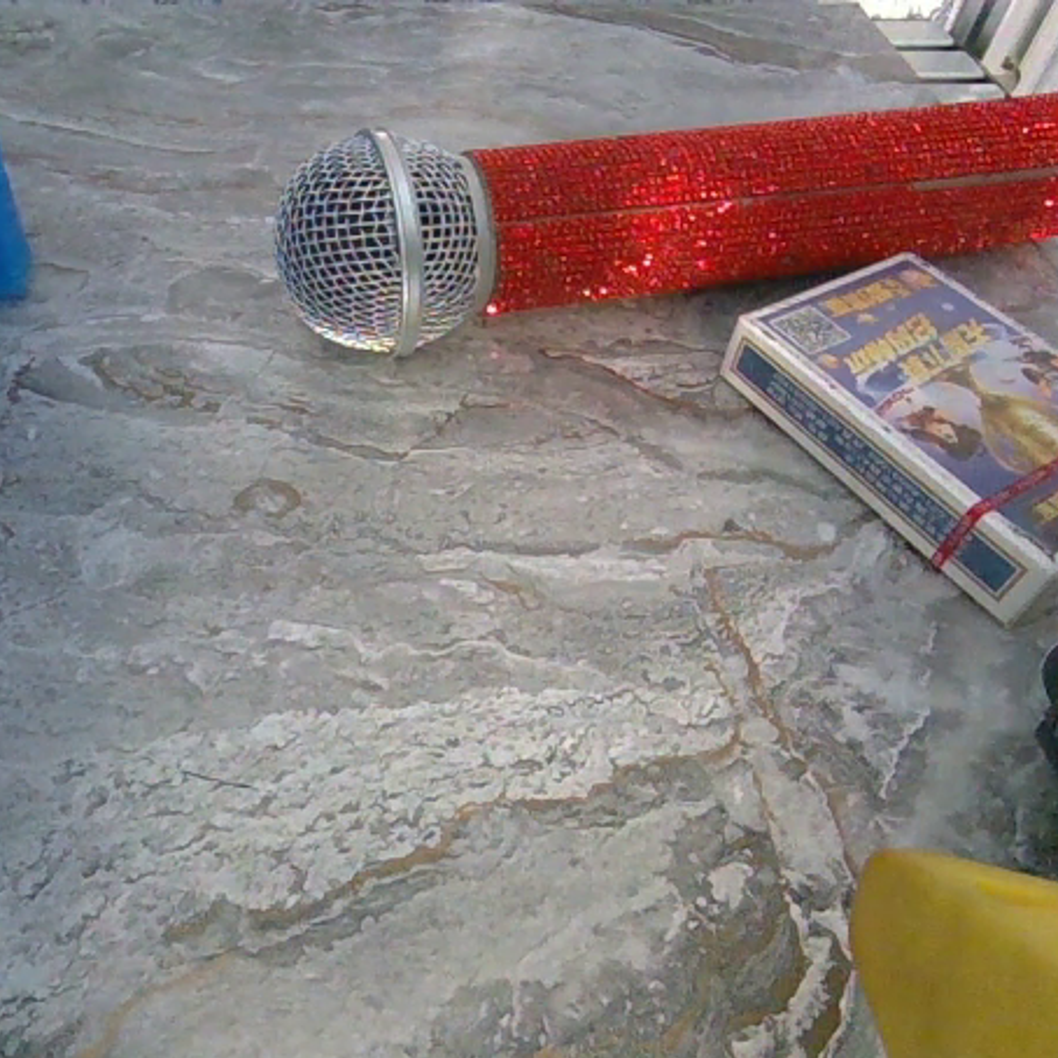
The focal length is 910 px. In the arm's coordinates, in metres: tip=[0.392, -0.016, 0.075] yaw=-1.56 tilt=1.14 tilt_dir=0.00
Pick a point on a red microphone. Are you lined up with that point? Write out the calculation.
Red microphone: pixel (406, 238)
Where the gripper would land, going straight down: (407, 1038)
Gap right in the picture ≈ 0.003 m
Gap up in the picture ≈ 0.147 m
Picture right, in the arm's axes = (cos(yaw), sin(yaw)) = (cos(-1.56), sin(-1.56)) = (0.011, -1.000)
Picture up, in the arm's axes = (-sin(yaw), cos(yaw)) = (1.000, 0.011)
Move = gap right × picture right + gap up × picture up = 0.003 × (0.011, -1.000) + 0.147 × (1.000, 0.011) = (0.147, -0.001) m
New position = tip + move = (0.392, -0.016) + (0.147, -0.001) = (0.539, -0.017) m
Distance to move = √(0.147² + (-0.001)²) = 0.147 m
Lined up (within 0.02 m)? 0.147 ≥ 0.02, so no
